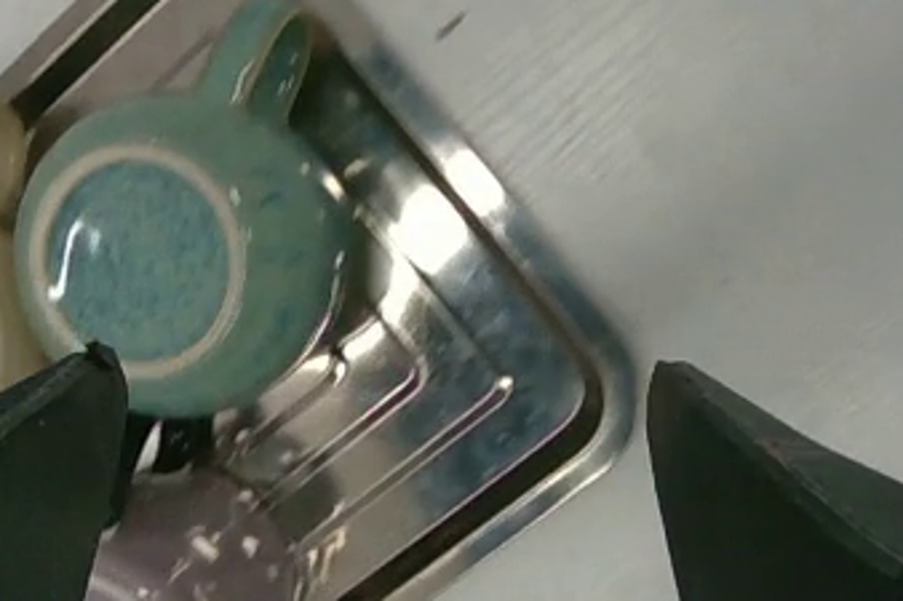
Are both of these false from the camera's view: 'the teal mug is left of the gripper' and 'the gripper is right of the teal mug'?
No

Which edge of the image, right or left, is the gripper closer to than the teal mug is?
Right

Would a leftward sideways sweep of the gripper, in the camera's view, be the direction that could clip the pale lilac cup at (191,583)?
Yes

